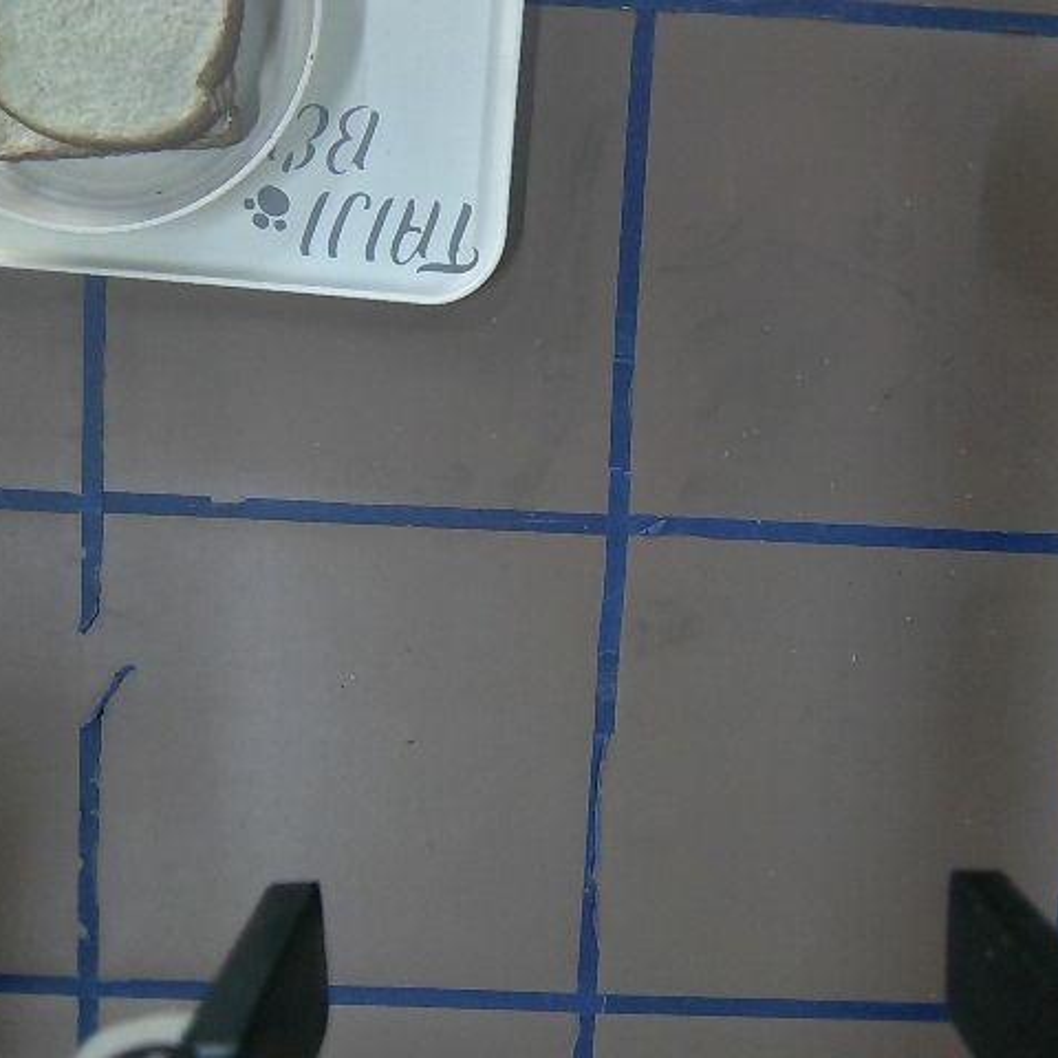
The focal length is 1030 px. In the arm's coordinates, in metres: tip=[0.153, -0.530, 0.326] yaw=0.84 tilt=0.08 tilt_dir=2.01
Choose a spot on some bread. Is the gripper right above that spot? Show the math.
Bread: pixel (95, 76)
Spot straight below the gripper: (559, 625)
Offset right in the picture ≈ -0.187 m
Offset up in the picture ≈ 0.239 m
Picture right, in the arm's axes = (cos(yaw), sin(yaw)) = (cos(0.84), sin(0.84)) = (0.667, 0.745)
Picture up, in the arm's axes = (-sin(yaw), cos(yaw)) = (-0.745, 0.667)
Move = offset right * picture right + offset up * picture up = -0.187 * (0.667, 0.745) + 0.239 * (-0.745, 0.667) = (-0.303, 0.020) m
Target = tip + move = (0.153, -0.530) + (-0.303, 0.020) = (-0.150, -0.510) m
Distance to move = sqrt((-0.303)^2 + 0.020^2) = 0.304 m
Lined up (within 0.02 m)? 0.304 >= 0.02, so no
